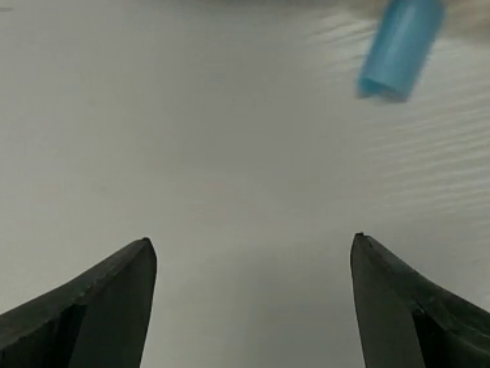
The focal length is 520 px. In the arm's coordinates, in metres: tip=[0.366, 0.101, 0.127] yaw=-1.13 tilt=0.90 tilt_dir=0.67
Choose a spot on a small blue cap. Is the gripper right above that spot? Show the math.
Small blue cap: pixel (414, 15)
Going straight down, the gripper lands at: (317, 221)
Gap right in the picture ≈ 0.045 m
Gap up in the picture ≈ 0.086 m
Picture right, in the arm's axes = (cos(yaw), sin(yaw)) = (cos(-1.13), sin(-1.13)) = (0.427, -0.904)
Picture up, in the arm's axes = (-sin(yaw), cos(yaw)) = (0.904, 0.427)
Move = gap right × picture right + gap up × picture up = 0.045 × (0.427, -0.904) + 0.086 × (0.904, 0.427) = (0.097, -0.004) m
Target = tip + move = (0.366, 0.101) + (0.097, -0.004) = (0.463, 0.097) m
Length of the move = √(0.097² + (-0.004)²) = 0.097 m
Lined up (within 0.02 m)? 0.097 ≥ 0.02, so no
